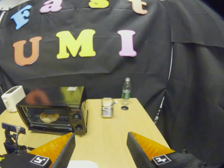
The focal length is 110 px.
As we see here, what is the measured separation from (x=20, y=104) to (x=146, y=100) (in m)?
1.10

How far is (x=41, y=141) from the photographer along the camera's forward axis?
0.34 metres

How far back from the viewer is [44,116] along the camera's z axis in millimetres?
435

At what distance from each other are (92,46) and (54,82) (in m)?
0.50

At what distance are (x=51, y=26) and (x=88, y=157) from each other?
112.3 centimetres

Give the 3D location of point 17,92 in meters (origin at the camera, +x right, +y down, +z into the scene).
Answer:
(-0.717, 0.051, 0.536)

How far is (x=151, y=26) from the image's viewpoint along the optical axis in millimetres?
825

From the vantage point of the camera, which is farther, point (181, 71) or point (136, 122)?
point (181, 71)

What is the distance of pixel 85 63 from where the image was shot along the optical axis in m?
0.88

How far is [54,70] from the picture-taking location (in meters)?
0.82

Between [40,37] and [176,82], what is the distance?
136.7 cm

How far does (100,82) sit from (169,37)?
0.91 meters

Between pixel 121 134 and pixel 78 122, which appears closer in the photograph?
pixel 78 122

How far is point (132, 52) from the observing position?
2.979ft

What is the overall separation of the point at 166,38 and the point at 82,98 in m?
1.03

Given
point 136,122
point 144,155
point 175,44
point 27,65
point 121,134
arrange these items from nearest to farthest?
point 144,155
point 121,134
point 136,122
point 27,65
point 175,44

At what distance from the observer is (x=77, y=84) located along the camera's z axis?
913mm

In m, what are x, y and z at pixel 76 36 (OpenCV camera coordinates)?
(-0.295, -0.494, 0.785)

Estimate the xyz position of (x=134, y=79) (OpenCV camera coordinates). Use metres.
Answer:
(0.221, -0.051, 0.991)

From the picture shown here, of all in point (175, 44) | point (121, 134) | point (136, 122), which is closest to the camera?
point (121, 134)

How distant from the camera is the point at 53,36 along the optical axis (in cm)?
72.4

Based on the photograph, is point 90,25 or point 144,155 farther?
point 90,25

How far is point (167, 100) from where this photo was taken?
101.1 centimetres
